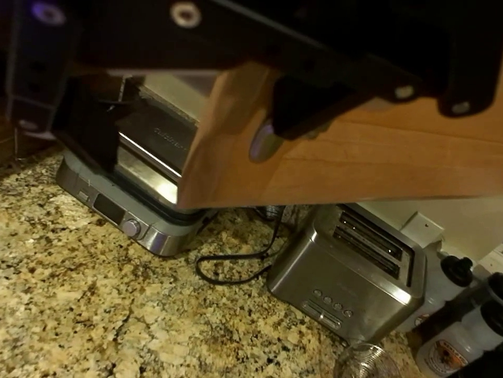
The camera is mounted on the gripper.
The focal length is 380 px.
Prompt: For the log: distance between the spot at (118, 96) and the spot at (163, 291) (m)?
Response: roughly 0.513 m

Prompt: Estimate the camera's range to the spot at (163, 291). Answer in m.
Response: It's about 0.730 m away.

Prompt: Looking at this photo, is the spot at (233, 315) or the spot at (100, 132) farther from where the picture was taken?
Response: The spot at (233, 315) is further.

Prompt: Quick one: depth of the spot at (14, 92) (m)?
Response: 0.099 m, roughly.

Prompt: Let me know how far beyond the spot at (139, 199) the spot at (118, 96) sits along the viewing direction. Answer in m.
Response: Roughly 0.230 m.

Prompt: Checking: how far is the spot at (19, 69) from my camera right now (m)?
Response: It's 0.091 m away.

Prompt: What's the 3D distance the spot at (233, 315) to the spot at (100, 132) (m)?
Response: ~0.651 m

